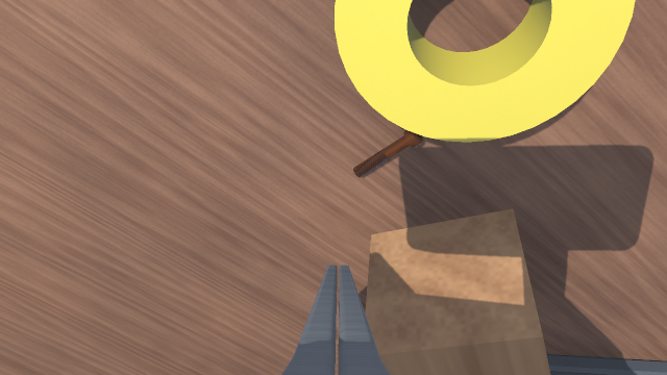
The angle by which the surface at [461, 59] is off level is 90°.
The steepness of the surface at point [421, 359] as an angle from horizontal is 0°.
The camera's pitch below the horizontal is 50°.
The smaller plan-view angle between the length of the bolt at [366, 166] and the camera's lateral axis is 42°.
